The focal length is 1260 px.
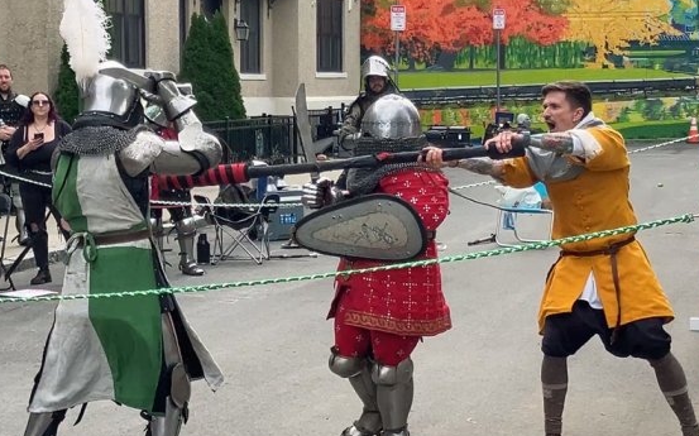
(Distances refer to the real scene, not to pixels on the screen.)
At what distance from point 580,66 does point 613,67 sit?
0.83m

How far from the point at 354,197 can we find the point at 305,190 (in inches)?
13.4

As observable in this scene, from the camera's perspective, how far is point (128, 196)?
5.21m

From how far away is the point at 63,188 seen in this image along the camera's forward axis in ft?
17.2

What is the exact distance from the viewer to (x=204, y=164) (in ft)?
17.2

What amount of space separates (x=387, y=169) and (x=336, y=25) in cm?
2593

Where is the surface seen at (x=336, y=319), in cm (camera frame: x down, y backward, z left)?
(49, -612, 6)

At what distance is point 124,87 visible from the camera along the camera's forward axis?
521cm

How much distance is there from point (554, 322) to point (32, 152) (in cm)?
734

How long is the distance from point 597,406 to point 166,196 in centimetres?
589

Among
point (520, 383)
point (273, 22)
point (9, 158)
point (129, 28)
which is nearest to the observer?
point (520, 383)

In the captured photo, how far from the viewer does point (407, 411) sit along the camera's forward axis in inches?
239

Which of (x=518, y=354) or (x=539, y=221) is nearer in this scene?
(x=518, y=354)

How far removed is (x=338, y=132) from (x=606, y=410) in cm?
452

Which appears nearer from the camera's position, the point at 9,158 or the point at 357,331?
the point at 357,331

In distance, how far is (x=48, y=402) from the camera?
17.0 feet

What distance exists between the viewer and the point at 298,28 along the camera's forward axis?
1122 inches

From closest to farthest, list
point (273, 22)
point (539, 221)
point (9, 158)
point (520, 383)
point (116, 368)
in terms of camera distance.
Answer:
1. point (116, 368)
2. point (520, 383)
3. point (9, 158)
4. point (539, 221)
5. point (273, 22)

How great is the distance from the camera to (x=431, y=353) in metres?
8.57

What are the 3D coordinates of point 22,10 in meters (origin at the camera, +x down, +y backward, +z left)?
(-3.04, -18.50, 4.80)

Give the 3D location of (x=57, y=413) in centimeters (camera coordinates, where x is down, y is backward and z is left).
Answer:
(82, -531, 123)

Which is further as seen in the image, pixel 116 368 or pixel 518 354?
pixel 518 354

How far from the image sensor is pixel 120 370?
524cm
